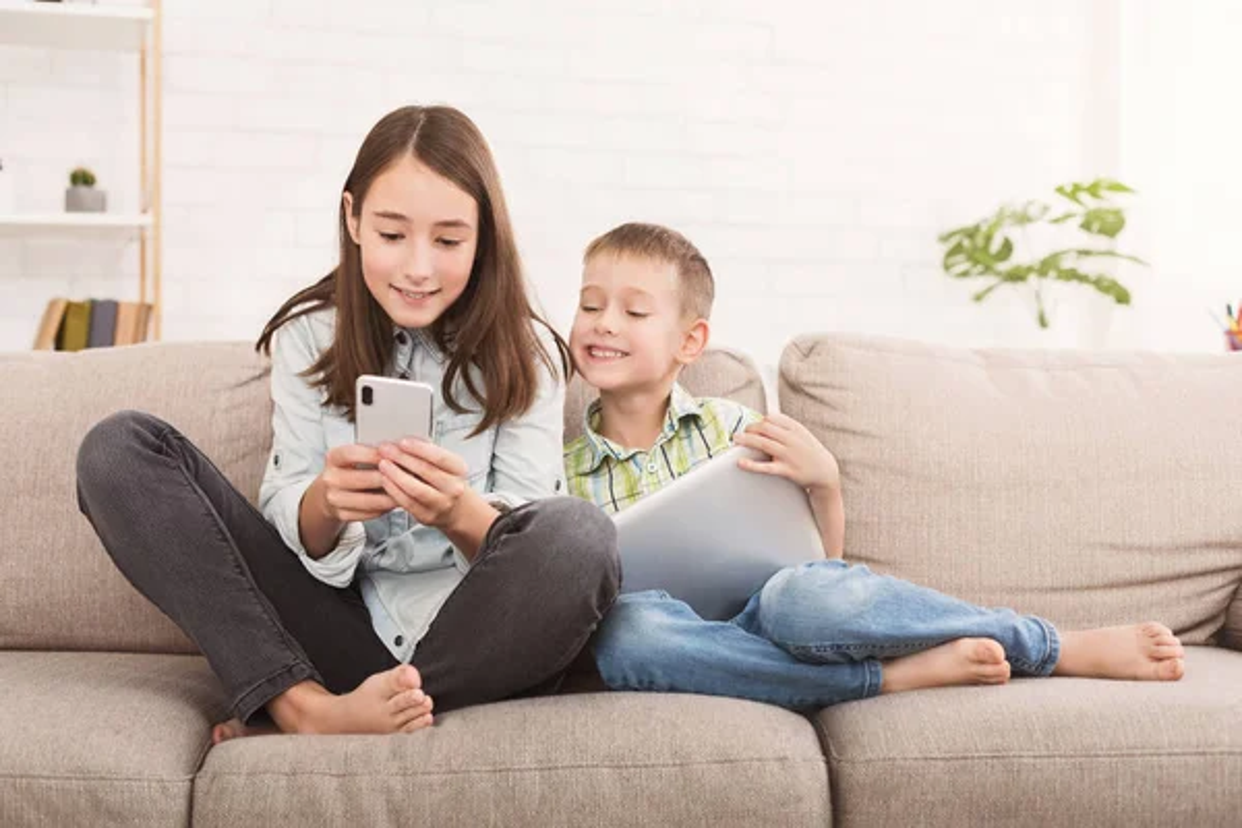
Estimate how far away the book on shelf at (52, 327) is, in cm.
308.9
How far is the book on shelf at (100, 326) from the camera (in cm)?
310.0
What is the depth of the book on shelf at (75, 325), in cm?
309.0
